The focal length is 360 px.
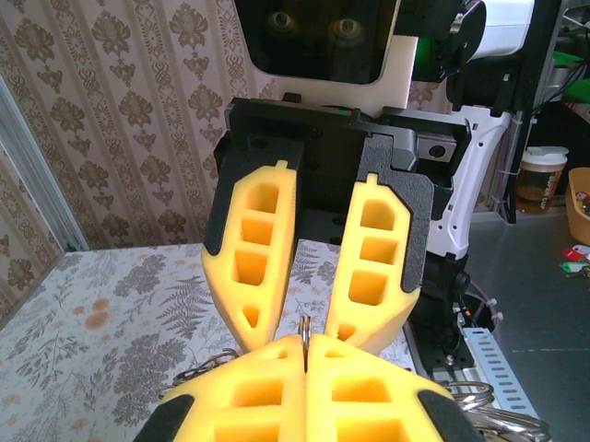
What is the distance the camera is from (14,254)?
2.390ft

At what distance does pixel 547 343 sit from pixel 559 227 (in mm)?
334

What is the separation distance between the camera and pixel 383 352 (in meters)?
0.54

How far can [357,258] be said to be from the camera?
4.35 inches

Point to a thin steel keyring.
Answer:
[304, 329]

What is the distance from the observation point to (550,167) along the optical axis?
0.73 meters

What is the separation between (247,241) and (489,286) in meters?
0.63

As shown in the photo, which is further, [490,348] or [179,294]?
[179,294]

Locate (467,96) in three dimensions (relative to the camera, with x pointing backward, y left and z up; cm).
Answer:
(-43.1, -20.5, 15.2)

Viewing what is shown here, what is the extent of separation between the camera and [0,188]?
0.71 metres

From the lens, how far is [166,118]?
0.72 meters

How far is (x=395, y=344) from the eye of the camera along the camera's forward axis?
0.55 meters

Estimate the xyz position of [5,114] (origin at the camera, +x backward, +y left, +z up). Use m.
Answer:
(-0.698, 0.576, 0.210)

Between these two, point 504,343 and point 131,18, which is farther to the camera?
point 131,18

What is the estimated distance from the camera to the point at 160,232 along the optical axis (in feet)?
2.89

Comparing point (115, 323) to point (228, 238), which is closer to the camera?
point (228, 238)

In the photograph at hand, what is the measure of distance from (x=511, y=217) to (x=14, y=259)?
1054mm

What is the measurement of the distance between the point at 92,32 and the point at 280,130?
0.69 metres
